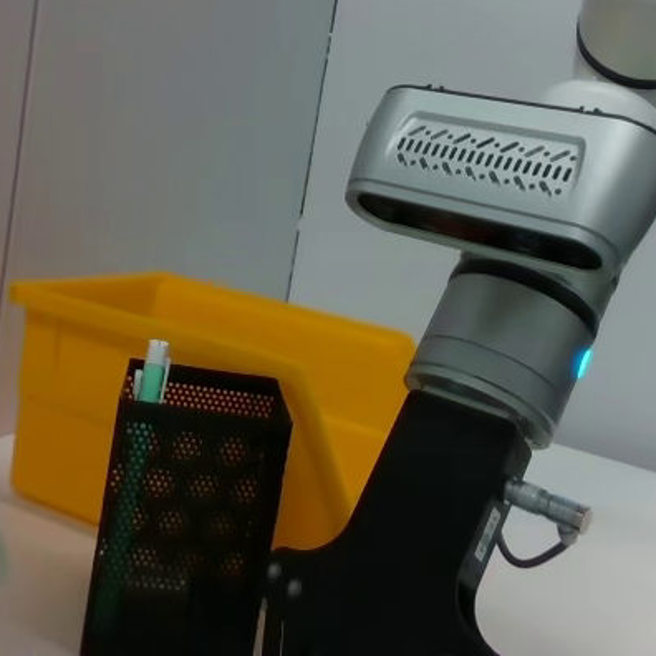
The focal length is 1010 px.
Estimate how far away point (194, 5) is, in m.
0.761
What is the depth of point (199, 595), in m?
0.419
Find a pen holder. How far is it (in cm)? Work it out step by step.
Location: (186, 516)
Edges: (103, 504), (273, 530)
Size in the image = sqrt((273 - 103)^2 + (530 - 504)^2) = 172 px
True size ≈ 7.0 cm
Distance = focal length * true size / size in the image = 1010 * 7.0 / 172 = 41.1 cm
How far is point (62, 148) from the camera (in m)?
0.654
